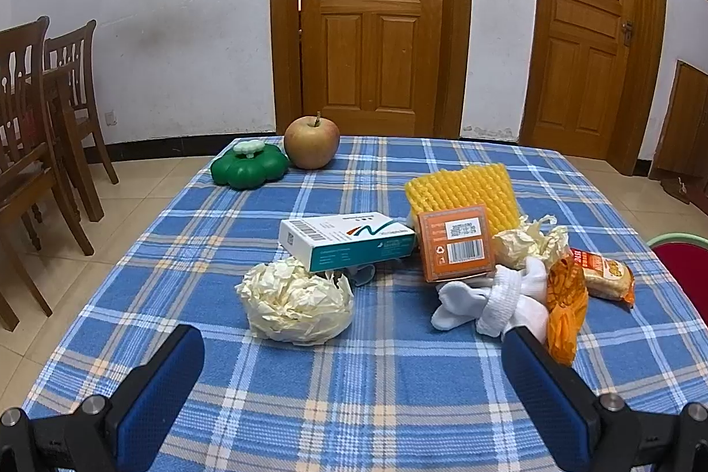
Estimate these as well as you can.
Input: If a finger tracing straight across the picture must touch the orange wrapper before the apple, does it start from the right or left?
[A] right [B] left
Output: [A]
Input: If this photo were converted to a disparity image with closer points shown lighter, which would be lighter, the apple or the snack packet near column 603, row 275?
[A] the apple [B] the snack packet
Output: [B]
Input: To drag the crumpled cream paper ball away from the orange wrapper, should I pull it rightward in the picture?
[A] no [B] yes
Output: [A]
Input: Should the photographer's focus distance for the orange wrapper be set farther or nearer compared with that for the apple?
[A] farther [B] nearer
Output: [B]
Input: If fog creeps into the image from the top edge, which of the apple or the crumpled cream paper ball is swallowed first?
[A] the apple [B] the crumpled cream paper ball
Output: [A]
